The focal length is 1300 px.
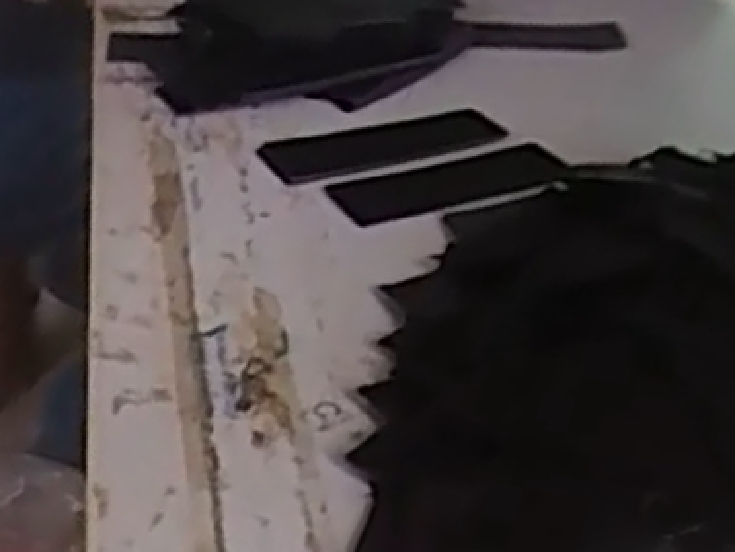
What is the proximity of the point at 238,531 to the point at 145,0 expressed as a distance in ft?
1.95

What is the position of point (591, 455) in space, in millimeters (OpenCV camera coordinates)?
(85, 68, 500)

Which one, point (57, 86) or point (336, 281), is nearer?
point (336, 281)

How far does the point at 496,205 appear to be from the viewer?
735mm

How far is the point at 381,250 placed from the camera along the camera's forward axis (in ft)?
2.30

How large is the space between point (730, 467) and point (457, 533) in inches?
4.08

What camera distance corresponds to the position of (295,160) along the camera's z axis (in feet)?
2.57

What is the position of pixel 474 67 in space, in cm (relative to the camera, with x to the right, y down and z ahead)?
(7.5, -14.6, 91.8)

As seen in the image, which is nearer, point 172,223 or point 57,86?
point 172,223

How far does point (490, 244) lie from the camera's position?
66.3 centimetres

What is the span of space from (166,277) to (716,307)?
27.3 cm

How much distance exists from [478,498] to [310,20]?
19.27 inches

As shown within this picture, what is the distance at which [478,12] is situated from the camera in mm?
985

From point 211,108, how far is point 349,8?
0.15 meters

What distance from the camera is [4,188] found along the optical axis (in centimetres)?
134.1

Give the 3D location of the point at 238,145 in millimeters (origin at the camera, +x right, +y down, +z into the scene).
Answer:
(-81, -82, 813)

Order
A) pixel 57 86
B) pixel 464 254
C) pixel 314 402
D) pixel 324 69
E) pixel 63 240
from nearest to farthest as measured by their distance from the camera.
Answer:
pixel 314 402 → pixel 464 254 → pixel 324 69 → pixel 57 86 → pixel 63 240

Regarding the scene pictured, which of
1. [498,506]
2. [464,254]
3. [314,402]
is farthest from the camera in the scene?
[464,254]

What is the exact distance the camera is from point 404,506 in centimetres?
50.1

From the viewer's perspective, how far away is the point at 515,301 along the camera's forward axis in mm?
603

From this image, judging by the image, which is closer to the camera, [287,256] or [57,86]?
[287,256]

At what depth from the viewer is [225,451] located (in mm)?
554

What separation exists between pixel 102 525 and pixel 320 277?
21.3 cm
